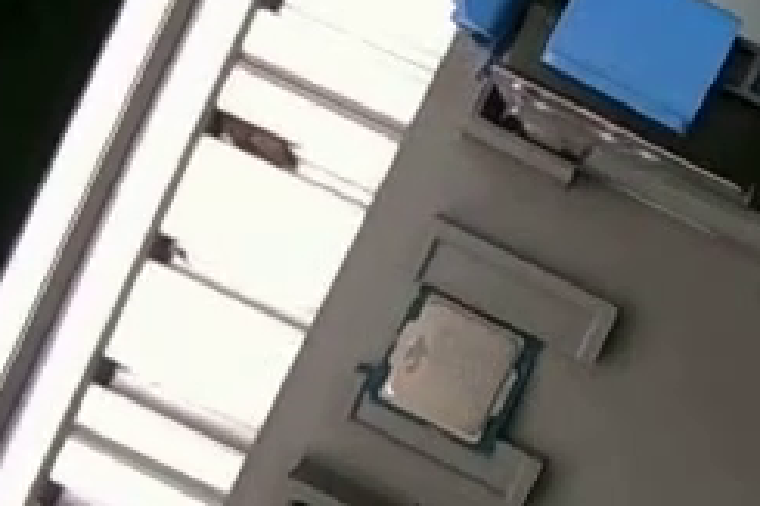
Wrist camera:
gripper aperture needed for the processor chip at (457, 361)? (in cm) I'd estimate 3.7 cm.
